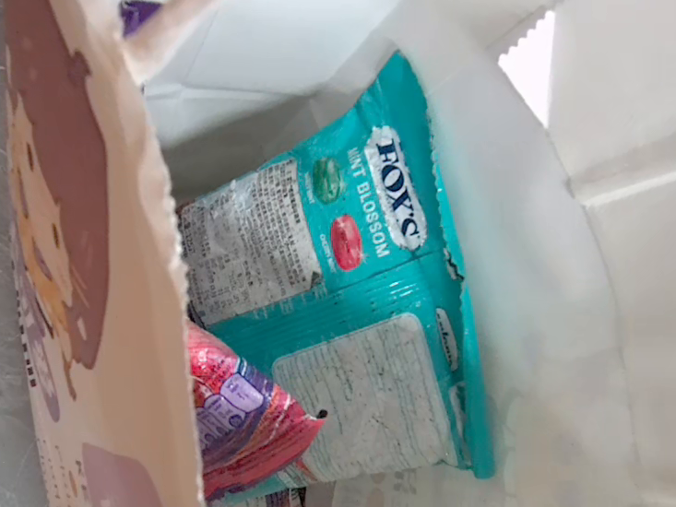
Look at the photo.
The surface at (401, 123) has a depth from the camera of 217 mm.
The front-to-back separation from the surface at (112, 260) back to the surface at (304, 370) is 143 mm.
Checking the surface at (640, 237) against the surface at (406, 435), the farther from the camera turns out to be the surface at (406, 435).
